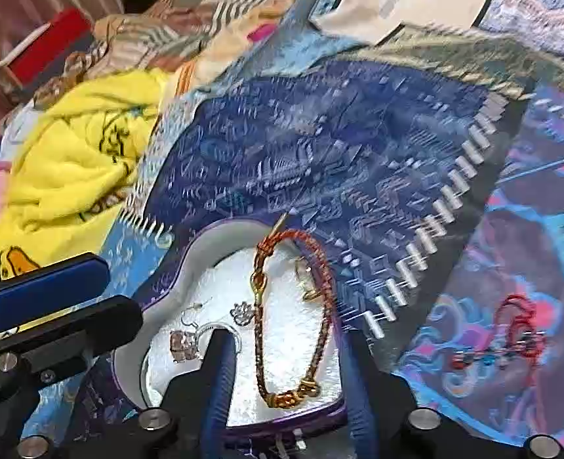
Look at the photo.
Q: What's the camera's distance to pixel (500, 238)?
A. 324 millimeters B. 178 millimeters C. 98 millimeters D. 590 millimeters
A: B
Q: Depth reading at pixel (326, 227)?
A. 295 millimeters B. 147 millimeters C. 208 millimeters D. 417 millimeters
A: C
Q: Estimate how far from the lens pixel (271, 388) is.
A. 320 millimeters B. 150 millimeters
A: B
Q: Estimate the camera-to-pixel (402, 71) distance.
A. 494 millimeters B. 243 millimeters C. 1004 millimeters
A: B
